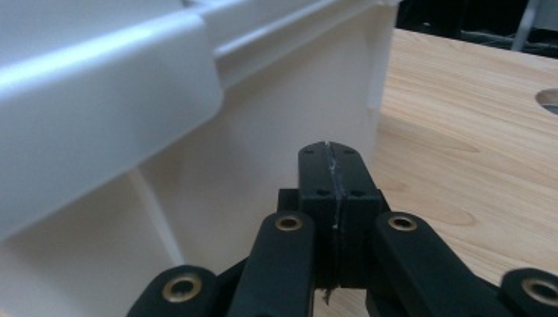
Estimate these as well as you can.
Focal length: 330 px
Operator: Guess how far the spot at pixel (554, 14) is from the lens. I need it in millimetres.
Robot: Around 1235 mm.
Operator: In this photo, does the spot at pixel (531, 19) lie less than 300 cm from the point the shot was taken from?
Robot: Yes
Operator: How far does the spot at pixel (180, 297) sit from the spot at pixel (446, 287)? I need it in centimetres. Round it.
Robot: Best guess: 4 cm.
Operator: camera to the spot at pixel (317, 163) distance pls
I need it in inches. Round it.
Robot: That's 4 in.
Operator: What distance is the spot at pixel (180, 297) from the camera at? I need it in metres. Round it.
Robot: Depth: 0.06 m.
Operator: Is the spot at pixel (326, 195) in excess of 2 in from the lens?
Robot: Yes
